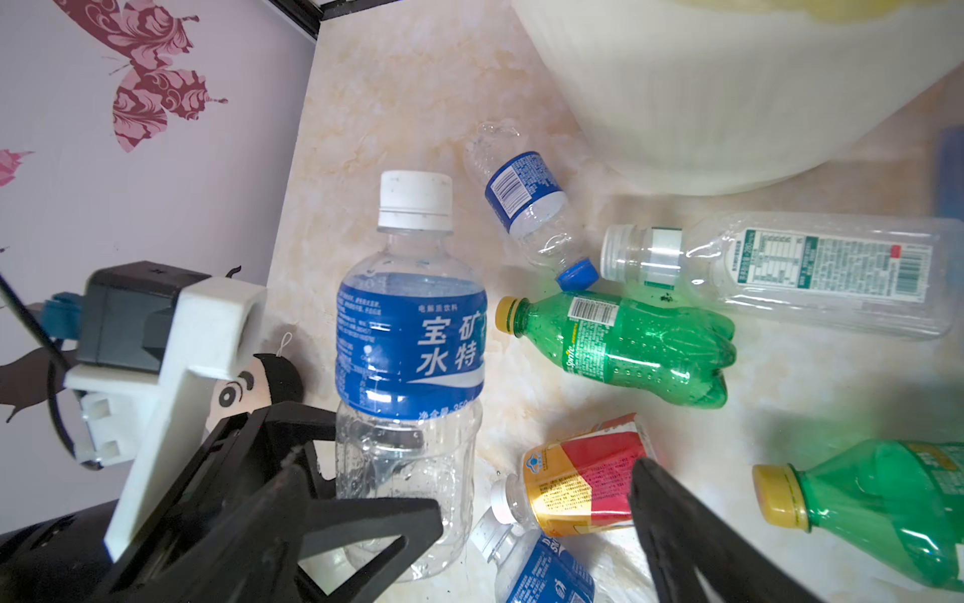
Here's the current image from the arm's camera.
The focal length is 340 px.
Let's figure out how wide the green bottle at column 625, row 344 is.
~2.2 inches

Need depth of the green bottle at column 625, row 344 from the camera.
~8.7 inches

